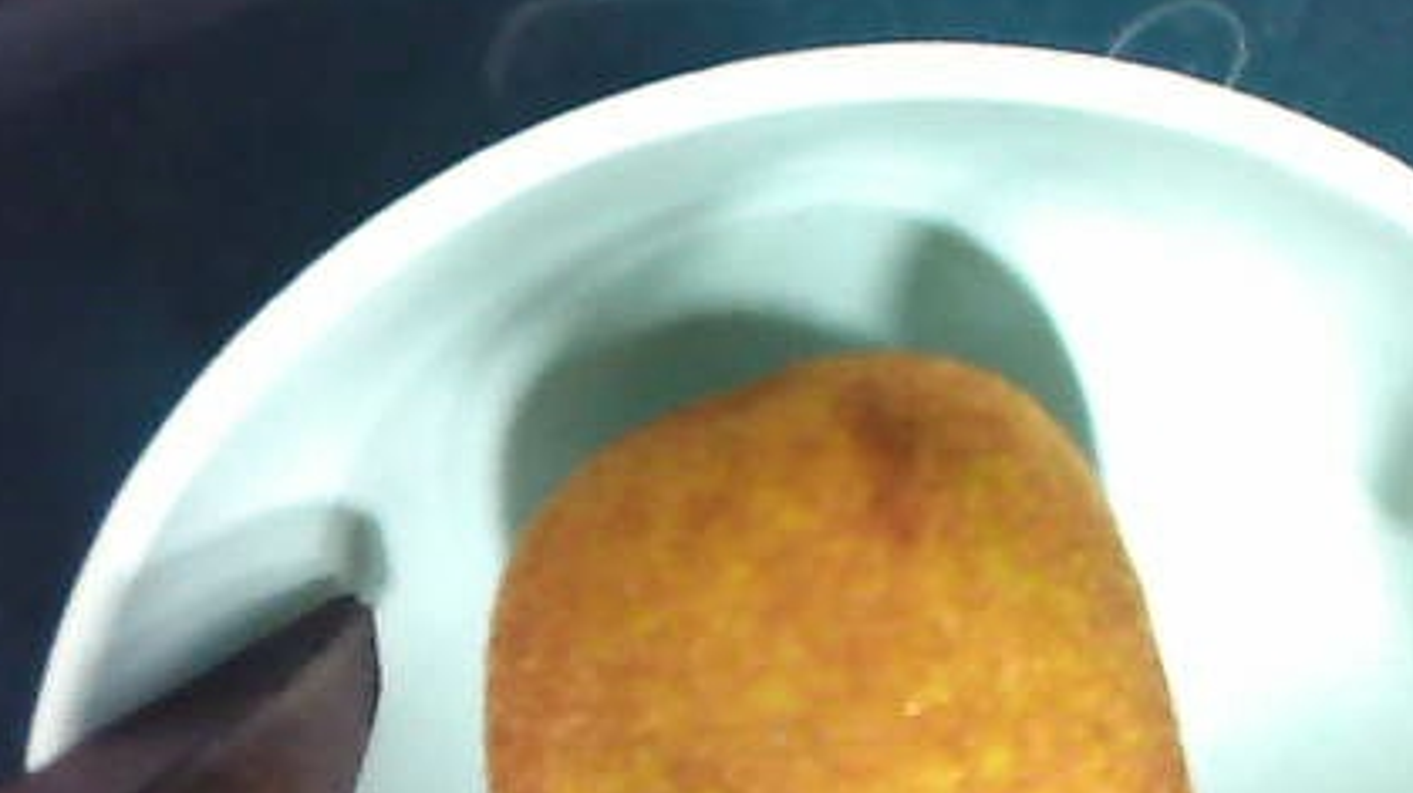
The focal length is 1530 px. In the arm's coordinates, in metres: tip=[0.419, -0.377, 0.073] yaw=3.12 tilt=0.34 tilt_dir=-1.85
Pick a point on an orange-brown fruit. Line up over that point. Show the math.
Orange-brown fruit: at (844, 717)
Spot straight below the gripper: (931, 629)
Offset right in the picture ~ -0.007 m
Offset up in the picture ~ -0.002 m
Picture right, in the arm's axes = (cos(yaw), sin(yaw)) = (cos(3.12), sin(3.12)) = (-1.000, 0.022)
Picture up, in the arm's axes = (-sin(yaw), cos(yaw)) = (-0.022, -1.000)
Move = offset right * picture right + offset up * picture up = -0.007 * (-1.000, 0.022) + (-0.002) * (-0.022, -1.000) = (0.007, 0.002) m
Goal = tip + move = (0.419, -0.377) + (0.007, 0.002) = (0.426, -0.375) m
Length of the move = sqrt(0.007**2 + 0.002**2) = 0.007 m
Lined up to begin with (within 0.02 m)? 0.007 < 0.02, so yes
